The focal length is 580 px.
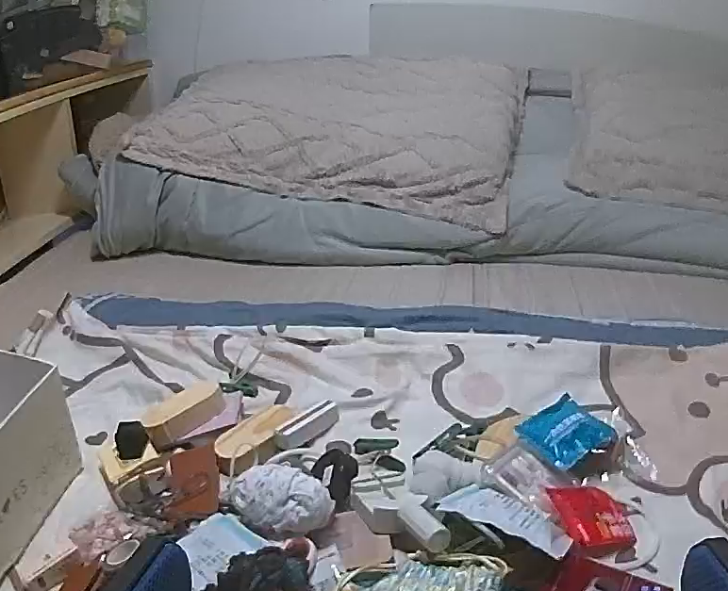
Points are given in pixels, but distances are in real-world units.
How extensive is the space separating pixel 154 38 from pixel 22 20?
1.135ft

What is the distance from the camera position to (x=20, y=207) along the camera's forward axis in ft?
3.81

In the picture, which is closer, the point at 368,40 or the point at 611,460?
the point at 611,460

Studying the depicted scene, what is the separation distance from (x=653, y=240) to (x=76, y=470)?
2.784 feet

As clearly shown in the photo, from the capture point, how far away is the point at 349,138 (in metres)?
0.96

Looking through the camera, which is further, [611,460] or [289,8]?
[289,8]

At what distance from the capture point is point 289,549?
0.36m

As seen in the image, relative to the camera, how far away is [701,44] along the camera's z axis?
3.421ft

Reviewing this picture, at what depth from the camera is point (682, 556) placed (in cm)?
35.8

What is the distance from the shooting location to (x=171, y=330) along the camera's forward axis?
0.68 m

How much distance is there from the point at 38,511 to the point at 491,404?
1.434 ft

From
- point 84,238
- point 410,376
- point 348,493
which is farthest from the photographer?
point 84,238

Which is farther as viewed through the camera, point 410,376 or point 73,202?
point 73,202

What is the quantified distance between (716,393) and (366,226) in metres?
0.57

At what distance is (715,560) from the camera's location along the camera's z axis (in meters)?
0.08

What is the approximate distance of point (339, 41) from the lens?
1.22m

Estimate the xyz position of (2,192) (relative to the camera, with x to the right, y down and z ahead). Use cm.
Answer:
(-84.2, -26.3, 115.4)

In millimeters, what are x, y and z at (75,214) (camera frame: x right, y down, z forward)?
(-612, -186, 1124)

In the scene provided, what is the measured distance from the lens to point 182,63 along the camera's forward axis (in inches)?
51.42

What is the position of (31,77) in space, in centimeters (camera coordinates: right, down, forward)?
(-79.0, -53.2, 114.7)

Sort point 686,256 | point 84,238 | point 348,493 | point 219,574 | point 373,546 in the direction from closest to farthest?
point 219,574 → point 373,546 → point 348,493 → point 686,256 → point 84,238

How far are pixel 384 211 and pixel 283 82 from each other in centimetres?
37.3

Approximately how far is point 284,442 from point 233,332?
206mm
